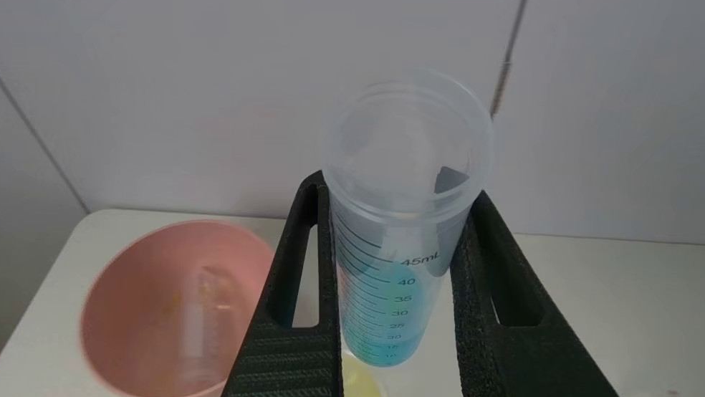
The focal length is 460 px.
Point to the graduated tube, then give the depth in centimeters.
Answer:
[392, 269], 10.8 centimeters

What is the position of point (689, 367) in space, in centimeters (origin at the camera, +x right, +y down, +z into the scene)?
(28.5, 14.3, 38.7)

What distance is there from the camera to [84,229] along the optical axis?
48.4cm

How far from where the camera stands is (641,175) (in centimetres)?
39.7

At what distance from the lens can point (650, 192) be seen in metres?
0.41

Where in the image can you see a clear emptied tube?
[203, 324]

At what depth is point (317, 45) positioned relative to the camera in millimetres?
326

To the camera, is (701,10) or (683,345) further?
(683,345)

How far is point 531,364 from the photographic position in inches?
2.78

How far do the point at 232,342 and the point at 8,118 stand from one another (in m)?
0.28

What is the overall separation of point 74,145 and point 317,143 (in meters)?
0.23

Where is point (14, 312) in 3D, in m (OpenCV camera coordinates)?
(-0.561, 0.190, 0.758)

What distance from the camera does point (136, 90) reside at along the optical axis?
371mm

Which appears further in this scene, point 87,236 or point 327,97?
point 87,236

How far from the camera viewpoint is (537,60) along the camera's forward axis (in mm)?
321

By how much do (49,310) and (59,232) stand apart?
15.1 centimetres

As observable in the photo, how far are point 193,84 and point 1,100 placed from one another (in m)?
0.18

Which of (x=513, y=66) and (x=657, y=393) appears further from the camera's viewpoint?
(x=657, y=393)

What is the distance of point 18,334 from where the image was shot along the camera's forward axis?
409 mm
